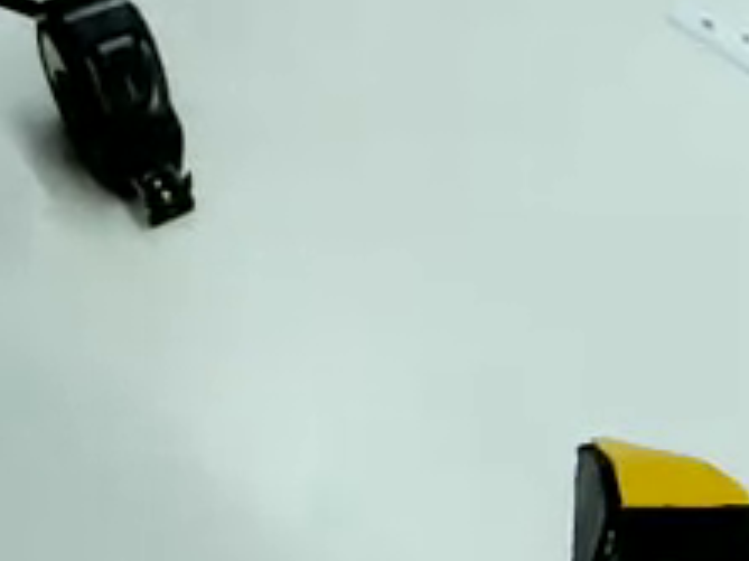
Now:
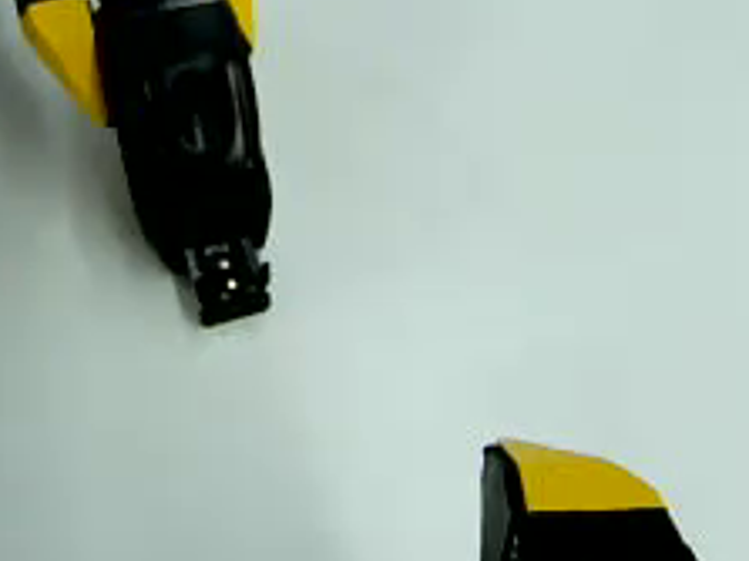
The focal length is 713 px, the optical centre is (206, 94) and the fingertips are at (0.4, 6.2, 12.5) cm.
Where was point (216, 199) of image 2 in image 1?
[145, 133]
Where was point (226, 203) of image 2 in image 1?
[152, 134]
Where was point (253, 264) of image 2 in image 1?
[178, 178]
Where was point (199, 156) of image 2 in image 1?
[133, 106]
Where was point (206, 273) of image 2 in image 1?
[147, 191]
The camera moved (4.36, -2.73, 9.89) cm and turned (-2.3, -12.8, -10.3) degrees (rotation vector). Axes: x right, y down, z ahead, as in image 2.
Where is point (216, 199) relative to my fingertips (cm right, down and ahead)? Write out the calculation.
Same point in image 1: (145, 133)
Lens distortion: small
Corrected for the turn = (145, 133) rotated by (2.3, 12.8, 10.3) degrees = (301, 107)
Shift in y = 107 - 199 = -92 px
Pixels from centre = 107 - 94 = 13 px
Depth = (focal length * move down - pixels from centre * move ahead) / shift = (713 * (-2.73) - 13 * 9.89) / (-92) = (-1946.49 - 128.57) / (-92) = -2075.06 / (-92) = 22.6 cm
Right of the camera = (x - centre x) * depth / focal length = (216 - 206) * 22.6 / 713 = 0.3 cm
Down from the camera = (y - centre y) * depth / focal length = (199 - 94) * 22.6 / 713 = 3.3 cm
Offset = (right, down, depth) - fingertips = (0.3, 3.3, 22.6) - (0.4, 6.2, 12.5) = (-0.1, -2.9, 10.1) cm
Between the fingers? no
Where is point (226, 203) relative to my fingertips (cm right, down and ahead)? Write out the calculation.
Same point in image 1: (152, 134)
Lens distortion: small
Corrected for the turn = (152, 134) rotated by (2.3, 12.8, 10.3) degrees = (308, 110)
Shift in y = 110 - 203 = -93 px
Pixels from centre = 110 - 94 = 16 px
Depth = (focal length * move down - pixels from centre * move ahead) / shift = (713 * (-2.73) - 16 * 9.89) / (-93) = (-1946.49 - 158.24) / (-93) = -2104.73 / (-93) = 22.6 cm
Right of the camera = (x - centre x) * depth / focal length = (226 - 206) * 22.6 / 713 = 0.6 cm
Down from the camera = (y - centre y) * depth / focal length = (203 - 94) * 22.6 / 713 = 3.5 cm
Offset = (right, down, depth) - fingertips = (0.6, 3.5, 22.6) - (0.4, 6.2, 12.5) = (0.2, -2.7, 10.1) cm
Between the fingers? no
